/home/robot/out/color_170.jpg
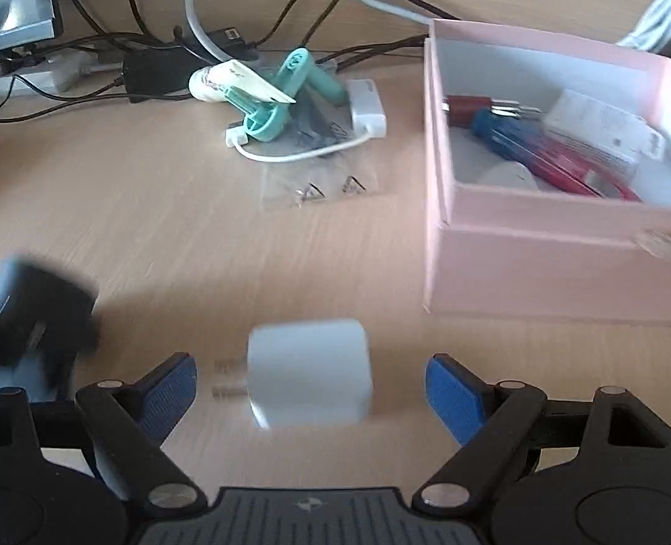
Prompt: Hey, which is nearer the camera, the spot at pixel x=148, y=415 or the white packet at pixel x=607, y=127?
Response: the spot at pixel x=148, y=415

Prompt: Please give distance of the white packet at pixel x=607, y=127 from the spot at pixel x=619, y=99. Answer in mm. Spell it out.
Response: sixty millimetres

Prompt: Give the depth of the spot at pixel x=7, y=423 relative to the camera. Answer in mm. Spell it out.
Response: sixty-six millimetres

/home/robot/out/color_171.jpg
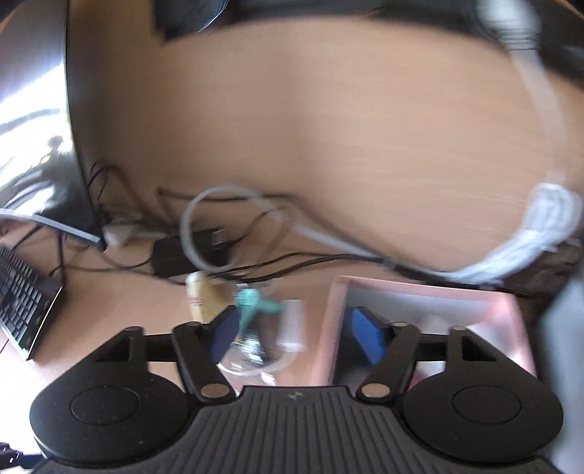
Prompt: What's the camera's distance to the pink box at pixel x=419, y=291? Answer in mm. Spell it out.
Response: two hundred forty-seven millimetres

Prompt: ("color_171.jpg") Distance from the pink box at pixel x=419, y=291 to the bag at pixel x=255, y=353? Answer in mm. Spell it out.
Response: one hundred seventy-four millimetres

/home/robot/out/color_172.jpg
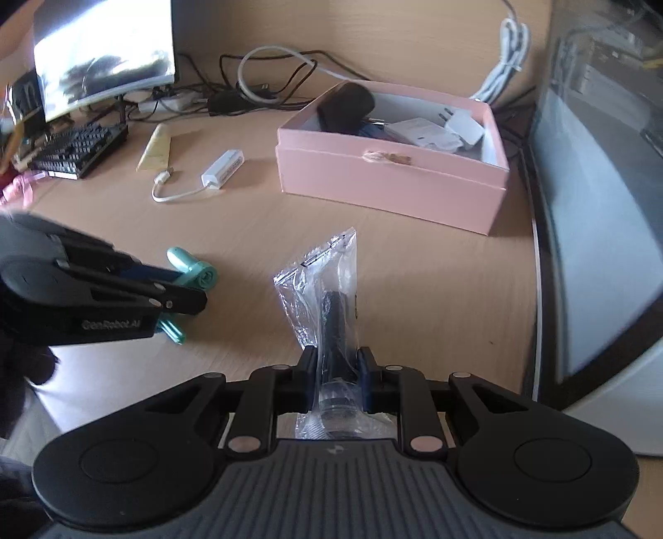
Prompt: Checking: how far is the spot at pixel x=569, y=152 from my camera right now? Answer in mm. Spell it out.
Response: one hundred eighty-five millimetres

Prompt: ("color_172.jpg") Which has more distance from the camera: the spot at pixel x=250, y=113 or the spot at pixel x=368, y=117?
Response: the spot at pixel x=250, y=113

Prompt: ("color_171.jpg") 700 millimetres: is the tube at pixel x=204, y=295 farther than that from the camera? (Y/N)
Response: N

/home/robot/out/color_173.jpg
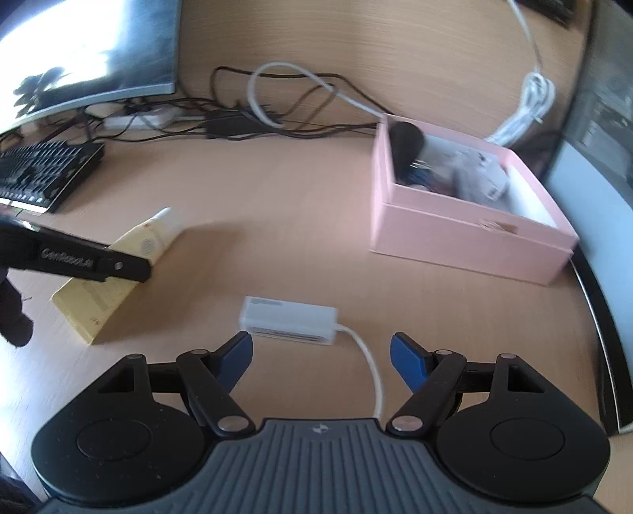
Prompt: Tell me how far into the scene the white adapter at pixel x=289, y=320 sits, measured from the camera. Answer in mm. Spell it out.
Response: one hundred eighty-five millimetres

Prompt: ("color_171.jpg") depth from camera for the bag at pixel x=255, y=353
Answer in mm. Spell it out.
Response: two hundred fifty-four millimetres

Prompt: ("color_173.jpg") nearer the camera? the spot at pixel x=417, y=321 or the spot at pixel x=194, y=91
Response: the spot at pixel x=417, y=321

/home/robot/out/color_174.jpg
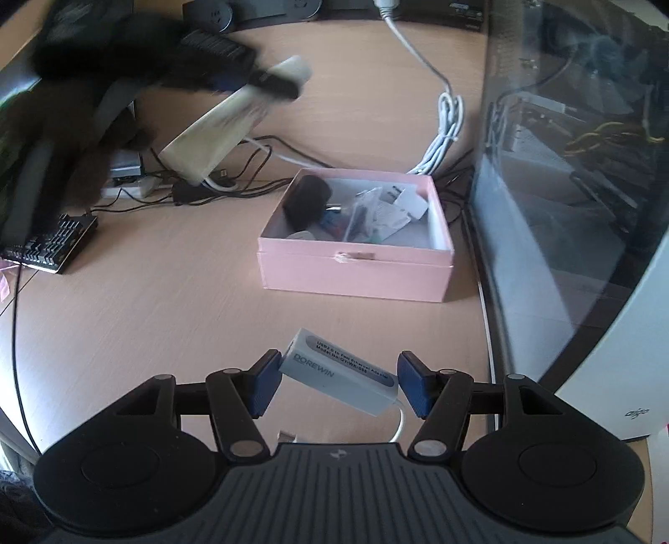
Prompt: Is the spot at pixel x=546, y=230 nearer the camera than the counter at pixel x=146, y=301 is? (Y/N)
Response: Y

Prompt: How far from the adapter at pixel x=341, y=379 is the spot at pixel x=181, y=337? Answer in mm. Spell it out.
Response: two hundred thirty-six millimetres

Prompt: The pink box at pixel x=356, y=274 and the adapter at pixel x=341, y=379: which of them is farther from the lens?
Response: the pink box

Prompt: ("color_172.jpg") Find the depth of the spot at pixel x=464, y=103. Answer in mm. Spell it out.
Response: three hundred twenty-six millimetres

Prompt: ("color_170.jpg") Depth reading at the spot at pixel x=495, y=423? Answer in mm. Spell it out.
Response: seventy-seven millimetres

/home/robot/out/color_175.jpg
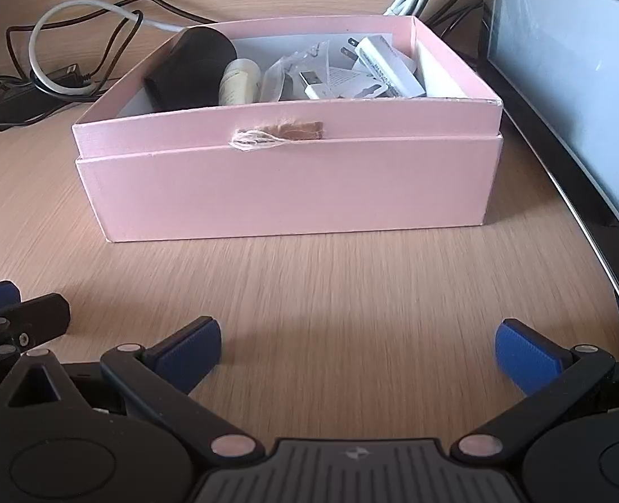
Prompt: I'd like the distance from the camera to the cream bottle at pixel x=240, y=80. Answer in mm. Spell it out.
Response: two hundred forty-one millimetres

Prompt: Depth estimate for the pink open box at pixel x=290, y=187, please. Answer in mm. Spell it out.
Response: one hundred eighty-five millimetres

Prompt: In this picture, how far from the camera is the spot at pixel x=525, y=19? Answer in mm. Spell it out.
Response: two hundred twenty-five millimetres

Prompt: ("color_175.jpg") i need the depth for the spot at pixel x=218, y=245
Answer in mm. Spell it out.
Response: two hundred four millimetres

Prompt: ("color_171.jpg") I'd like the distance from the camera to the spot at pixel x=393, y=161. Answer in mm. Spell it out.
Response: two hundred sixty-one millimetres

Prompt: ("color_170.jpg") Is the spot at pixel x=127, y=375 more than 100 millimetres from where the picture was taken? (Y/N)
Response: Y

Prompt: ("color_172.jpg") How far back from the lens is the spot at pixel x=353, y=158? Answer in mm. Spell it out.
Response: two hundred forty millimetres

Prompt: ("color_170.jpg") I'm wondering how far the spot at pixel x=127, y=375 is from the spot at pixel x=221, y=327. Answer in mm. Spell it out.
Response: forty-eight millimetres

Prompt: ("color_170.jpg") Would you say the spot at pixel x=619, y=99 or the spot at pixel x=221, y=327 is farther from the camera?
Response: the spot at pixel x=619, y=99

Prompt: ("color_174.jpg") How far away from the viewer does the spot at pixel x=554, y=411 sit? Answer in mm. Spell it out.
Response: sixty-three millimetres

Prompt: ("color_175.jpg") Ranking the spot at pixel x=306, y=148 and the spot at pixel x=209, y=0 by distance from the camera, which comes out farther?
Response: the spot at pixel x=209, y=0

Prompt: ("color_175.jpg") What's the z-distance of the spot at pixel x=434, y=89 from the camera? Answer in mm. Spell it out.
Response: two hundred sixty-three millimetres

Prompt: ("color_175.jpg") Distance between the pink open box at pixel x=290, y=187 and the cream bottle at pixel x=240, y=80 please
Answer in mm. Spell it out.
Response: one hundred one millimetres

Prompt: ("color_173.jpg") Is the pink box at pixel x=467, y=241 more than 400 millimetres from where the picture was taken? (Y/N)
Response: N

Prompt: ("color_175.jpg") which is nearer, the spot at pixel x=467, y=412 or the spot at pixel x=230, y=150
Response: the spot at pixel x=467, y=412

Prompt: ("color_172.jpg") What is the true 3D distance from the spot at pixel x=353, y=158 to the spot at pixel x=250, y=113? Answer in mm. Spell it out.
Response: three hundred twenty-four millimetres

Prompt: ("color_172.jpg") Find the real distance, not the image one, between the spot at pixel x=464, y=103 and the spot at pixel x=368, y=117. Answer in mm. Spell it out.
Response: one hundred thirty-two millimetres

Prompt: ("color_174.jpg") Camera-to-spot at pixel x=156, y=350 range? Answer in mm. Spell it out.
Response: two hundred eighty-one millimetres

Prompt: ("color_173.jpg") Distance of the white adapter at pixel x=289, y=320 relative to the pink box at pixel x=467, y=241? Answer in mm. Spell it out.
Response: one hundred fifty-nine millimetres

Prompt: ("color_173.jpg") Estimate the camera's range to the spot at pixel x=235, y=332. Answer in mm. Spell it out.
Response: one hundred eighty-eight millimetres

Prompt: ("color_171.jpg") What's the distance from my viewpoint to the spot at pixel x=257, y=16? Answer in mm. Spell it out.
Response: one hundred ninety-nine millimetres

